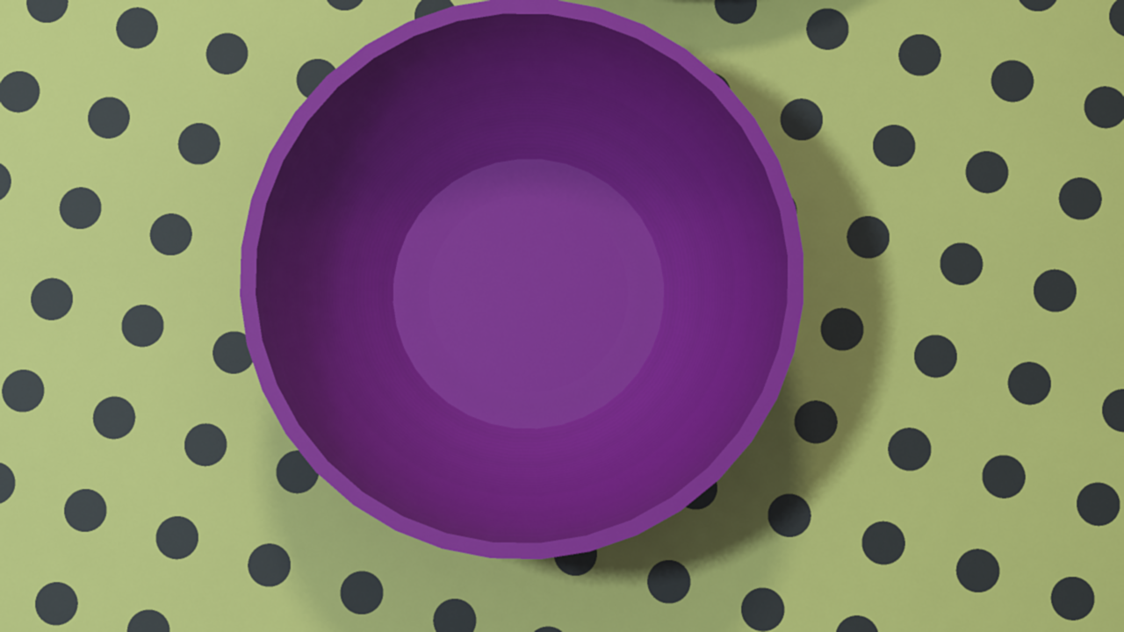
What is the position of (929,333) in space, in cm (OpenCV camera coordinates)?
(7.6, 0.4, 41.8)

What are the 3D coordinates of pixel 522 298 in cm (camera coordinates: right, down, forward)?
(-0.8, -0.4, 41.7)

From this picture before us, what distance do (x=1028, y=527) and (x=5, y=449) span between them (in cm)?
21.1

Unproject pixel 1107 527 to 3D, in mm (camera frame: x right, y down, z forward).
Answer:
(111, 43, 414)

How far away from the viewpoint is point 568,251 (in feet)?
1.37

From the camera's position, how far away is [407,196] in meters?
0.42

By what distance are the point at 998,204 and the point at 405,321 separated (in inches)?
4.93

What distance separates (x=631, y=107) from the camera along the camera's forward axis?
15.95 inches

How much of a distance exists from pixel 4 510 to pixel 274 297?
0.261 ft

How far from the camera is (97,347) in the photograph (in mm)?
422

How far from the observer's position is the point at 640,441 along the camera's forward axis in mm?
404

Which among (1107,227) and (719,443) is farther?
(1107,227)

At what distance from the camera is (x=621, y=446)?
15.96 inches

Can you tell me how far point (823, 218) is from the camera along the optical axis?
42.1cm

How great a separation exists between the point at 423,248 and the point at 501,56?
4.5cm

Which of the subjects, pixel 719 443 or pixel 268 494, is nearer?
pixel 719 443

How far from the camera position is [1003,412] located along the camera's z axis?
0.42 meters

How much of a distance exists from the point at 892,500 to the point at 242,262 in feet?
0.46

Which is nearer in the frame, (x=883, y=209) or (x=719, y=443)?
(x=719, y=443)

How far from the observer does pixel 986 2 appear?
0.42 meters

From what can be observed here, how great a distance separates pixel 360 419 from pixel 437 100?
6.6 cm
